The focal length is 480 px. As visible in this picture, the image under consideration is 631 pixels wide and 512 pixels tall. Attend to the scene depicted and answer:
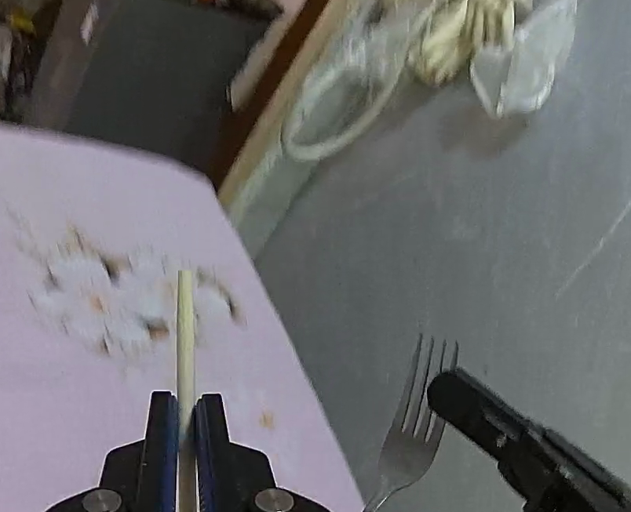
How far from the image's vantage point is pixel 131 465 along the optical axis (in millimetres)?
87

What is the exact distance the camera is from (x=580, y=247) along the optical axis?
66.3 centimetres

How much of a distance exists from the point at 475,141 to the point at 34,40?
156.0 cm

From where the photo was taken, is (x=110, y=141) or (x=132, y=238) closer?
(x=132, y=238)

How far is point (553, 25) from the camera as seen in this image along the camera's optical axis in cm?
65.3

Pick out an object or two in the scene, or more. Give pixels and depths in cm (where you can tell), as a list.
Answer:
- pale wooden chopstick [183,325]
- worktop [3,223]: 33.4 cm

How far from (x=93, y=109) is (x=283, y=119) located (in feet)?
1.72

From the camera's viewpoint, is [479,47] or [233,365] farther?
[479,47]

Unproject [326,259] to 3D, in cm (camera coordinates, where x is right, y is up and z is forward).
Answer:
(2.3, -0.8, 104.7)

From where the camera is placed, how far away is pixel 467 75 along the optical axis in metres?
0.84

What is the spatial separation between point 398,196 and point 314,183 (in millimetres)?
249

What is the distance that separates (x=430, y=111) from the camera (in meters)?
0.89

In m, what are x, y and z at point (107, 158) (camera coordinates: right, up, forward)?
(-0.226, 0.111, 0.492)

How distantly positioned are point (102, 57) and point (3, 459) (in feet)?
3.61

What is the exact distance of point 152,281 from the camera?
0.40 meters

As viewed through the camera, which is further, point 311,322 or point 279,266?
point 279,266

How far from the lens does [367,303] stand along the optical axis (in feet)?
3.11

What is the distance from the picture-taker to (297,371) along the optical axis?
42.3 cm
